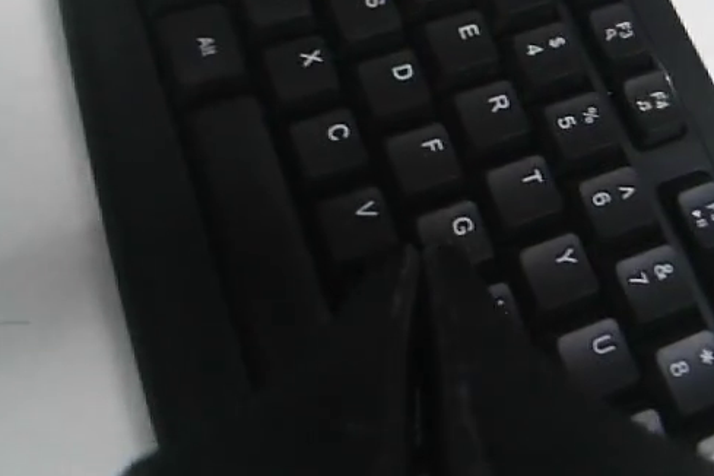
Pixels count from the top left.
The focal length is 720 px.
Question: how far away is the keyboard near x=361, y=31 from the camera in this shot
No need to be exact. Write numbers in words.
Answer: seventeen centimetres

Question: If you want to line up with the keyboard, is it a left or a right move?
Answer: left

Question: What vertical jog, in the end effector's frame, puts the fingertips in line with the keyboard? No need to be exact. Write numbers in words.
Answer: four centimetres up

